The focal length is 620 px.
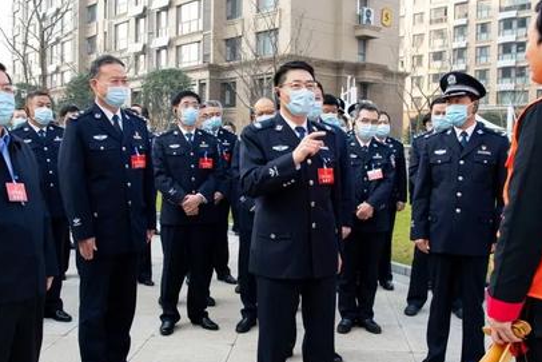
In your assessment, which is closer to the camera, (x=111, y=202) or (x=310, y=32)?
(x=111, y=202)

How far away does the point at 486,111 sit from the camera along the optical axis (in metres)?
47.2

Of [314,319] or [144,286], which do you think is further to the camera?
[144,286]

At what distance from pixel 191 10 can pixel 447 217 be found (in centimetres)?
3307

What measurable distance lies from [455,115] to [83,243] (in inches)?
110

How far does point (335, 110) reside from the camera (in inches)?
276

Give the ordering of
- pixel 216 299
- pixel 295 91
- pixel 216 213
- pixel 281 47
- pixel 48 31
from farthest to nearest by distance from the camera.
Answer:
pixel 281 47
pixel 48 31
pixel 216 299
pixel 216 213
pixel 295 91

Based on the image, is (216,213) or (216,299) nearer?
(216,213)

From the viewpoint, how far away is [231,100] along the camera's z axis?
34.0 metres

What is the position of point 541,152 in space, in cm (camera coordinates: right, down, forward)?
(94, -10, 214)

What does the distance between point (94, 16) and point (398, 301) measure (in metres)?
42.0

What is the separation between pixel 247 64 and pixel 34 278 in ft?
86.2

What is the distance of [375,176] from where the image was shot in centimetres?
607

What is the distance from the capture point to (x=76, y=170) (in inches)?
167

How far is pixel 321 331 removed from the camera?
3685mm

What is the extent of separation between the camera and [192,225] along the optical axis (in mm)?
5799

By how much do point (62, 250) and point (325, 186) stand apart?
4.10 m

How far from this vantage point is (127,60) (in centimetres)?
4034

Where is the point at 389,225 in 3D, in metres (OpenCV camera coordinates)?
(1.18, 0.44, 6.15)

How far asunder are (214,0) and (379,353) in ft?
102

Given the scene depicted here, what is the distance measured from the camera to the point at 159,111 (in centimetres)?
3220

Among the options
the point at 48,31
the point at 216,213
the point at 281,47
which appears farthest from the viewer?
the point at 281,47

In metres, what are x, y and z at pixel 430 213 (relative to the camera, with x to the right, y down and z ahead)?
(1.23, 0.25, 4.74)
